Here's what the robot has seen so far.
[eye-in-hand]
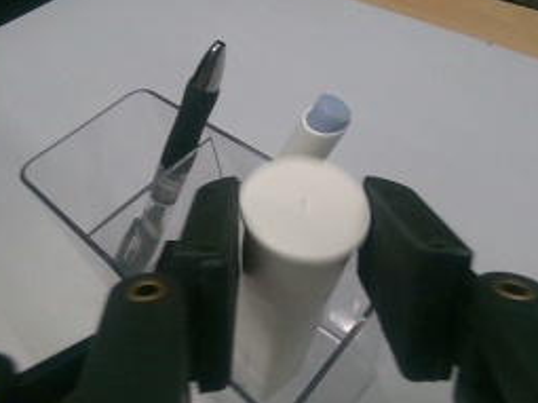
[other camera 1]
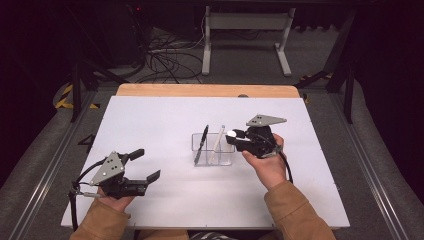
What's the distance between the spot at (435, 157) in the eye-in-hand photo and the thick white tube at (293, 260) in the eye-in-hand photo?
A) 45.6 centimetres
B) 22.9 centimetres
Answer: B
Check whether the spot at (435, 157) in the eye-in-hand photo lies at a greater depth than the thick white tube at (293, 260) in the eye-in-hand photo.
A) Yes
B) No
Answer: A
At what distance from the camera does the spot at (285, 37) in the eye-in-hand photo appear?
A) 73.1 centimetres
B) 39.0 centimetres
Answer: B
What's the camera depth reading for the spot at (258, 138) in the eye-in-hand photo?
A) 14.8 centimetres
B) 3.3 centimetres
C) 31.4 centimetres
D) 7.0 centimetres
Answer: C
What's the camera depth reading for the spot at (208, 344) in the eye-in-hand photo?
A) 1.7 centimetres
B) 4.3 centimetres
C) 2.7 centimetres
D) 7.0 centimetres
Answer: D
